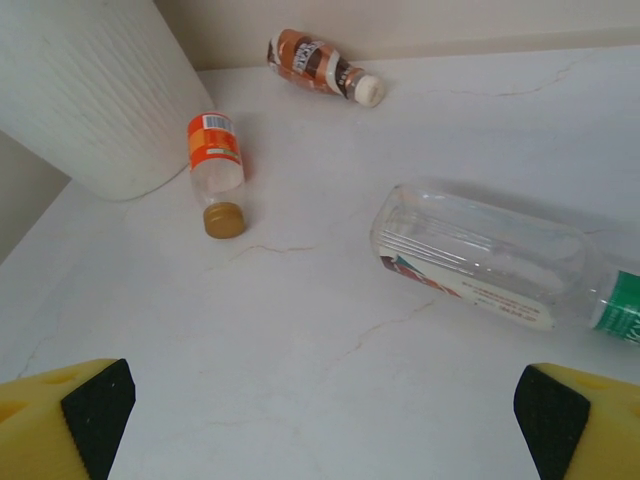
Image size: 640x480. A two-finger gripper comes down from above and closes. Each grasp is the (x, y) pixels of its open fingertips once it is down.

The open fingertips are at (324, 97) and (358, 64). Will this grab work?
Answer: Yes

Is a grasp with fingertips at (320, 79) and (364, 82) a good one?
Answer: No

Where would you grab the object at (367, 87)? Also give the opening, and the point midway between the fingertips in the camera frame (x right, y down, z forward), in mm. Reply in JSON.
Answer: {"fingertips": [[295, 93], [341, 47]], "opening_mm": 87, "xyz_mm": [2, -207, 479]}

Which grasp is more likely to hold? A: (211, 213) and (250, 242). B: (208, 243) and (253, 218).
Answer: B

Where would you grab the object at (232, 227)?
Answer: [[199, 241], [261, 212]]

